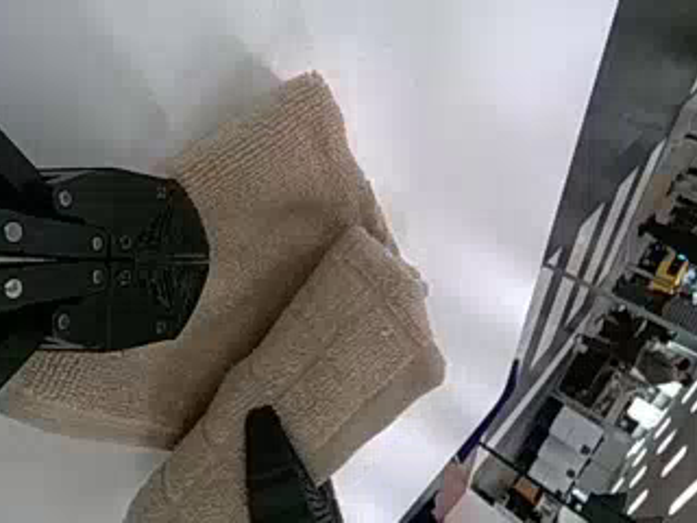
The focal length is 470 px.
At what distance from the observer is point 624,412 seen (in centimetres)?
736.1

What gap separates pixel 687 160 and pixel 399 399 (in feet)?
27.08

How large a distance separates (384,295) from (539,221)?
427 mm

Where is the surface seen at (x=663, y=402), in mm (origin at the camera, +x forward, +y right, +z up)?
(7081, 4884, -2182)

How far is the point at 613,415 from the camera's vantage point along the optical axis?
7.45m

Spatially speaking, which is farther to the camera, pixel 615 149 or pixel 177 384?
pixel 615 149

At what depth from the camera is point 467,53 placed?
297mm

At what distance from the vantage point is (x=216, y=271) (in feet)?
0.70

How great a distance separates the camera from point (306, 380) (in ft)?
0.66

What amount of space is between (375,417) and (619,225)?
6.13 metres

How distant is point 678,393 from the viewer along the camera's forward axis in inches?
274.04

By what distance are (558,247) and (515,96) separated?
12.867 ft

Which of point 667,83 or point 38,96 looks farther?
point 667,83

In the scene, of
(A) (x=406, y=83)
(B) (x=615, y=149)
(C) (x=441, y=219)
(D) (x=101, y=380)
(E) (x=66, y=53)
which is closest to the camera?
(E) (x=66, y=53)

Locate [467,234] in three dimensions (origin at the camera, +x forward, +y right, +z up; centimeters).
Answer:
(42.3, 10.8, 2.5)

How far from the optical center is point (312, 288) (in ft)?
0.69

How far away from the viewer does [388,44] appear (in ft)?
0.79

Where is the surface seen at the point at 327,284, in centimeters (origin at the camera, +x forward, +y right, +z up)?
(20.7, -0.9, -1.0)

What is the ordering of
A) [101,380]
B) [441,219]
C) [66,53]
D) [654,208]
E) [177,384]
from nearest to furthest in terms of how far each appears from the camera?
[66,53] < [101,380] < [177,384] < [441,219] < [654,208]

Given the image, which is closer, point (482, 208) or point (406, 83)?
point (406, 83)

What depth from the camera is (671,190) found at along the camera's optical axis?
6.63 m

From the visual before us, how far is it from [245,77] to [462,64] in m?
0.17

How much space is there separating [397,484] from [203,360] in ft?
1.61
